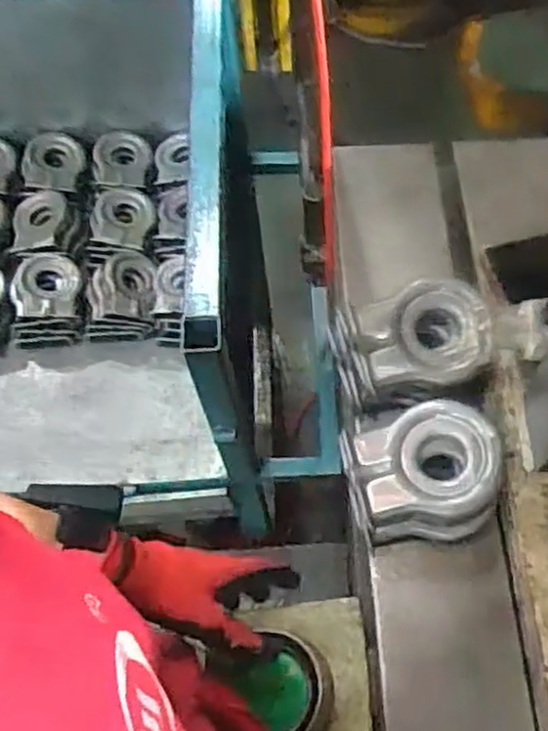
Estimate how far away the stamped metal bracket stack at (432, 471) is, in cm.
62.3
